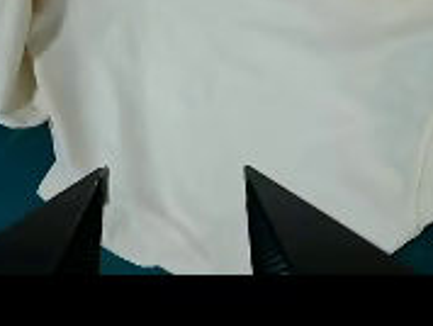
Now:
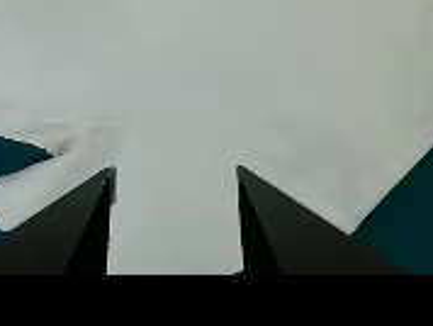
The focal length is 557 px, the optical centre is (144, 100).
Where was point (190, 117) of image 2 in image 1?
hidden
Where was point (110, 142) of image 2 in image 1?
[222, 239]
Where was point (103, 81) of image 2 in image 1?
[228, 185]
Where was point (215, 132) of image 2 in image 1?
hidden
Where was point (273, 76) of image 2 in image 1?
[382, 212]
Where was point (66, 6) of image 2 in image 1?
[212, 117]
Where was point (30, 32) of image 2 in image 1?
[176, 132]
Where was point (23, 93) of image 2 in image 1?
[156, 181]
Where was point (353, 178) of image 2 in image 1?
out of view
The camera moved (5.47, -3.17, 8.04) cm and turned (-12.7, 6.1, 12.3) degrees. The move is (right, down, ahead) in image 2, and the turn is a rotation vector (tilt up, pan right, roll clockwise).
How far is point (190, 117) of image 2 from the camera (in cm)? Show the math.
In image 1: hidden, so can't triangulate
Depth ≈ 40.3 cm
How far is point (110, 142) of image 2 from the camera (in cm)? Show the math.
In image 1: (222, 239)
Lens distortion: small
Without the rotation = (222, 239) rotated by (12.7, -6.1, -12.3) degrees = (175, 100)
Parallax in x = 175 - 110 = 65 px
Pixels from centre = 175 - 144 = 31 px
Depth = (focal length × move right - pixels from centre × move ahead) / parallax = (557 × 5.47 - 31 × 8.04) / 65 = (3046.79 - 249.24) / 65 = 2797.55 / 65 = 43.0 cm
